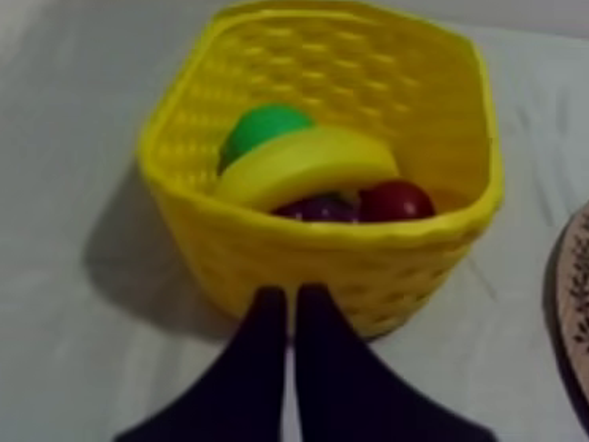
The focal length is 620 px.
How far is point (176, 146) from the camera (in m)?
0.341
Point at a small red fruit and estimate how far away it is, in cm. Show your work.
Position in the image: (396, 201)
Endpoints: (359, 203), (429, 199)
Apparent size = sqrt((429 - 359)^2 + (203 - 199)^2) = 70 px
Real size: about 4.1 cm
Depth = focal length * real size / apparent size = 620 * 4.1 / 70 = 36.3 cm
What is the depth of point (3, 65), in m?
0.560
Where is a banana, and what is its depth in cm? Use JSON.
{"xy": [303, 168], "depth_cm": 34.2}
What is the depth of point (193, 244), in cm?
28.9
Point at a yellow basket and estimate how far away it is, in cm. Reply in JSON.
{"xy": [377, 84], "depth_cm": 44.5}
